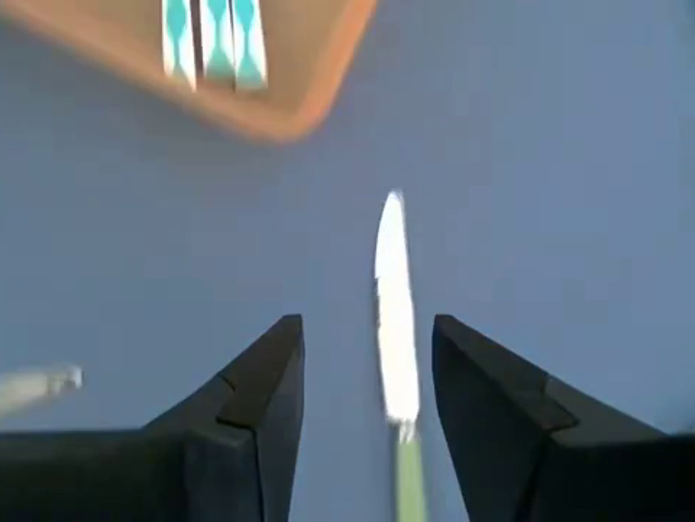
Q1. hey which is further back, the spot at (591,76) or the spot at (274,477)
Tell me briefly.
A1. Probably the spot at (591,76).

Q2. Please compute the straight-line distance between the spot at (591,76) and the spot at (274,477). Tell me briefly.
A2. Around 29.4 centimetres.

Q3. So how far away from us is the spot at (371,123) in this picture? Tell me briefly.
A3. Somewhere near 24.5 centimetres.

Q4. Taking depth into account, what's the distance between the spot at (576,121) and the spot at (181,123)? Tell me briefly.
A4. Roughly 21.9 centimetres in a straight line.

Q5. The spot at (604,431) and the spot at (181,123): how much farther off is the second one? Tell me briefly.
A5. Depth difference is 16.3 centimetres.

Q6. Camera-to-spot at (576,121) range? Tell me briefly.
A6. That's 27.5 centimetres.

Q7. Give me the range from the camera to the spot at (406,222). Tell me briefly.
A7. The depth is 25.2 centimetres.

